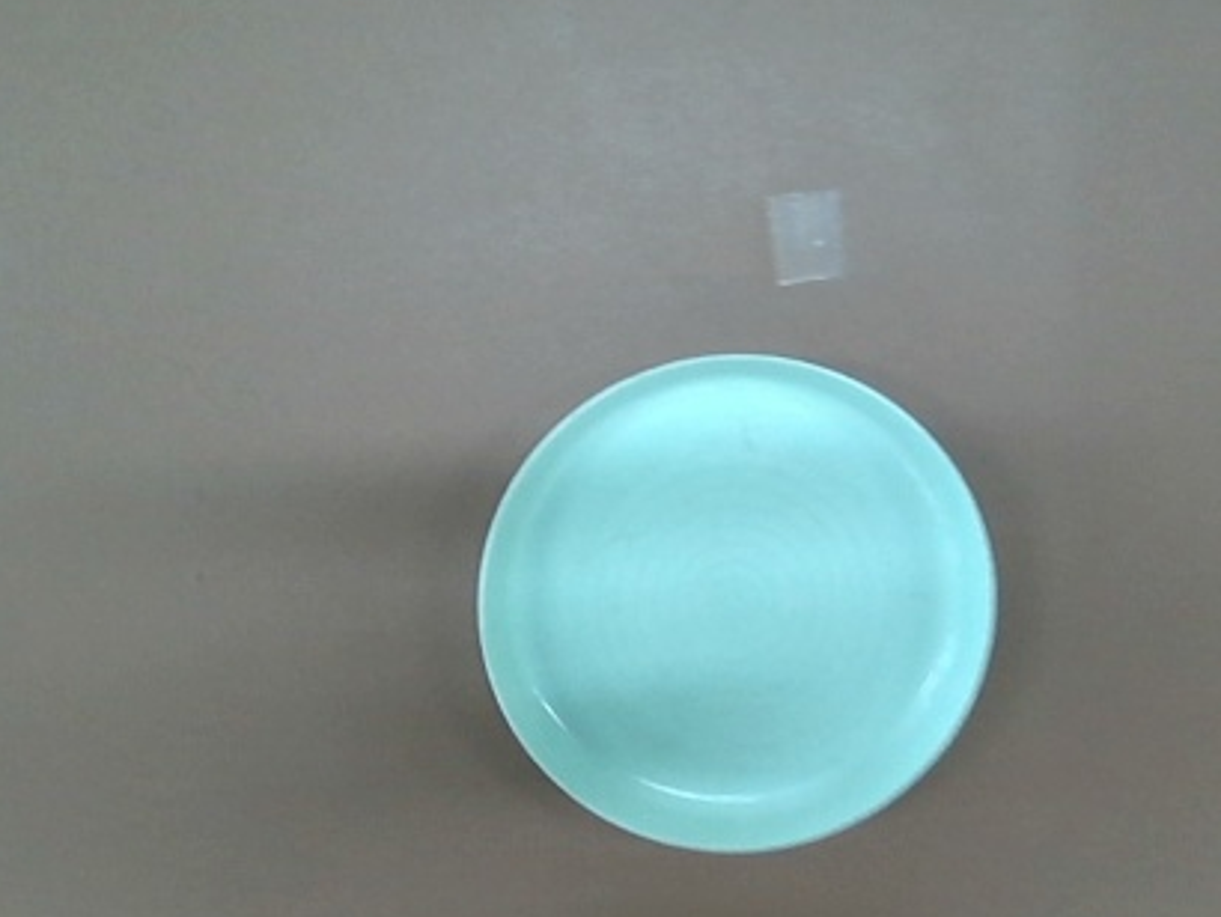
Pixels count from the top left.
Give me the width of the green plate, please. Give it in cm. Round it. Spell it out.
eighteen centimetres
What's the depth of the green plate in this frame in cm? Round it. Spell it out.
forty-three centimetres
